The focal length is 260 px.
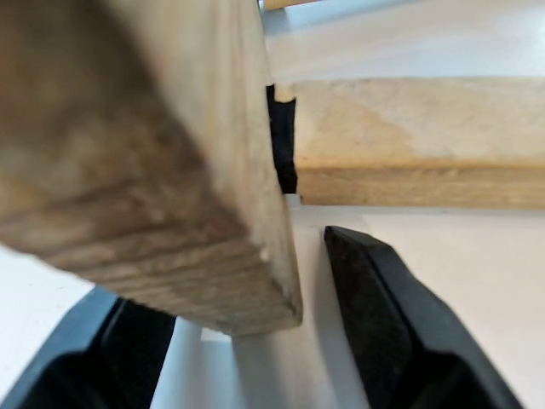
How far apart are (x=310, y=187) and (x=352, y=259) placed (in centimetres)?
2.3

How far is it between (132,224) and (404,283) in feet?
0.19

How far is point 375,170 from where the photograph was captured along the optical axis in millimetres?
63

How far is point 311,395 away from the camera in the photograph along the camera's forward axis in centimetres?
7.7

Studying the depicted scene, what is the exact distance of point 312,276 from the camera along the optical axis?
0.307ft

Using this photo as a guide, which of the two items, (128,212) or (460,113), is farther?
(460,113)

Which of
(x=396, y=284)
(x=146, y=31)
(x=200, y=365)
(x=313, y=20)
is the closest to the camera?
(x=146, y=31)

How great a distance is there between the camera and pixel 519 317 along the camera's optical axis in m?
0.08

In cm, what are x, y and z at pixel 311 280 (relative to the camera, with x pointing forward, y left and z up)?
(9.3, -1.5, -2.2)

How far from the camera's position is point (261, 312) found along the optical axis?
69 mm

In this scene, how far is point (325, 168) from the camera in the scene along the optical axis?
6.3 centimetres

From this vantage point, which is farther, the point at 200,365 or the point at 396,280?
the point at 200,365

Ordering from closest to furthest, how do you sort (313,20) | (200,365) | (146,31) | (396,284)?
1. (146,31)
2. (396,284)
3. (200,365)
4. (313,20)

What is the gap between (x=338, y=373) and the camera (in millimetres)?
78

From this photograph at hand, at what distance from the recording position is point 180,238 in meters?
0.04

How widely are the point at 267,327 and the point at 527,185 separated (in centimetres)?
8.1

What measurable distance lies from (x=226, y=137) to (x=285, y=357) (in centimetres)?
7.3

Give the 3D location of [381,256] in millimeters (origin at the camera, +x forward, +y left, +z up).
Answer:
(65, -29, -9)

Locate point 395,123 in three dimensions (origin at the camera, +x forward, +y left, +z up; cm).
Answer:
(6.3, -3.1, 2.3)

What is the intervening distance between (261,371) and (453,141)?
0.08 meters

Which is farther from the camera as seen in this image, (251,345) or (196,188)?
(251,345)

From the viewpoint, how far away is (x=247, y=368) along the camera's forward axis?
82 mm
